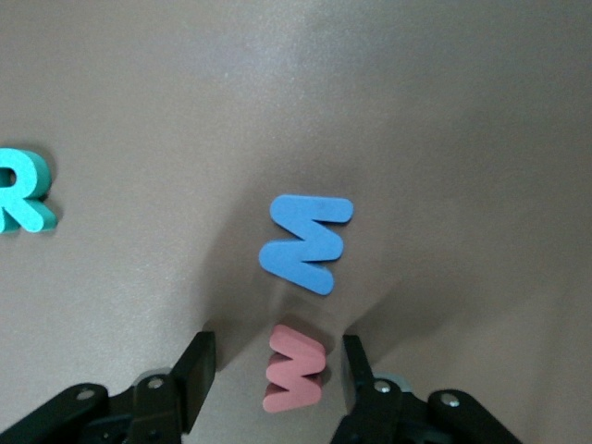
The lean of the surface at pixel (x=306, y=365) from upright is 88°.
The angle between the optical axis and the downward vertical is 7°.
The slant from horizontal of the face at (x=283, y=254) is 1°.
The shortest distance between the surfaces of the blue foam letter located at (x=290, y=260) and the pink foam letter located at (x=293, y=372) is 2 cm.
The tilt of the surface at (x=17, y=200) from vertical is 89°.
